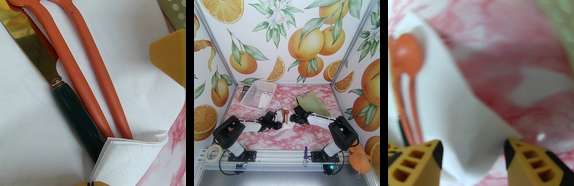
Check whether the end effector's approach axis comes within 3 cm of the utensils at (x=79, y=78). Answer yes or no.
no

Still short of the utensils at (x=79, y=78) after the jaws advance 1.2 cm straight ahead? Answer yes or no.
yes

